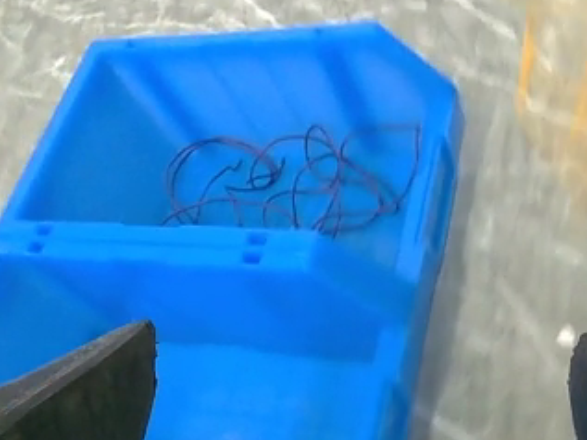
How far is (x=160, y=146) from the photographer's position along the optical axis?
1.785 ft

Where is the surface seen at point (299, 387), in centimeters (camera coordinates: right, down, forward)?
(0.4, 10.0, 43.2)

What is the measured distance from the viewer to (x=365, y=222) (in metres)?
0.476

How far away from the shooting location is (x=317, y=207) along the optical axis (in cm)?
49.7

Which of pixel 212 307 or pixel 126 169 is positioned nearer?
pixel 212 307

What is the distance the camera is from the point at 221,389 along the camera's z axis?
452 mm

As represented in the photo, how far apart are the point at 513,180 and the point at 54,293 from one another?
293 millimetres

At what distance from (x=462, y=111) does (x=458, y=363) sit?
160 millimetres

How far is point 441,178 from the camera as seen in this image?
42.8 cm

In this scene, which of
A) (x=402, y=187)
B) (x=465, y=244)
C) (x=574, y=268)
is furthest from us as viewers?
(x=402, y=187)

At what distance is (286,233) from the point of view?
1.168 ft

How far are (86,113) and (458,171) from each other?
24.1cm

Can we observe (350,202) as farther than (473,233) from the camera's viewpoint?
Yes

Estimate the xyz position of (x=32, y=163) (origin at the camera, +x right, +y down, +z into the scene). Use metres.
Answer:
(-0.155, -0.033, 0.460)

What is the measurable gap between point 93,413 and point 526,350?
1.049 feet

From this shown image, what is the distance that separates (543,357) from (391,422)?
0.322 feet

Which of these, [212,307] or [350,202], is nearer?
[212,307]

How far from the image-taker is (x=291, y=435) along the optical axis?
16.45 inches

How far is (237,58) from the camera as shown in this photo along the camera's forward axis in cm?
46.1

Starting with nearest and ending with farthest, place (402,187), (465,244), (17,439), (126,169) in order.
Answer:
(17,439) → (465,244) → (402,187) → (126,169)

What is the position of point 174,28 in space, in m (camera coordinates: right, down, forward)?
(-0.104, -0.172, 0.680)

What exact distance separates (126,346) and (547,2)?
1.605ft

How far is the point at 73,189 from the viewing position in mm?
474
